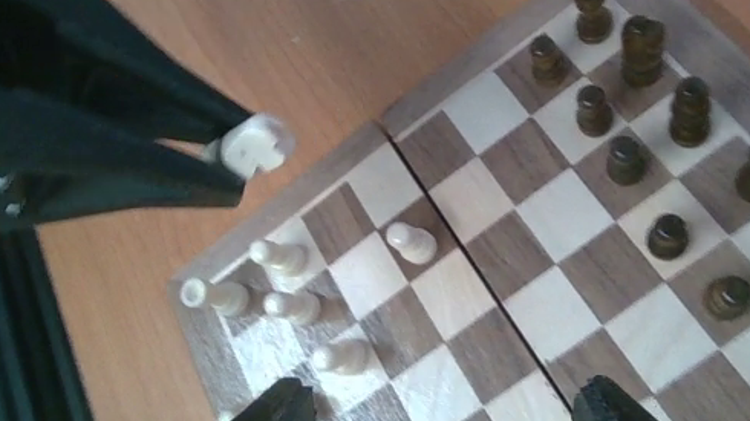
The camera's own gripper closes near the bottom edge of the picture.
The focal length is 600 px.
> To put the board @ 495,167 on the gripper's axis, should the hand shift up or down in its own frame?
Down
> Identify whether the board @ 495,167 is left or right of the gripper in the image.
Right
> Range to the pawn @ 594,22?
26.0 cm
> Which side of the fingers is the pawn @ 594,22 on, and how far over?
Right: 6.4 cm
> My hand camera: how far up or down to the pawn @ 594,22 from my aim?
Up: 2.7 cm
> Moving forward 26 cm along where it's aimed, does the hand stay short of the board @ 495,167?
No
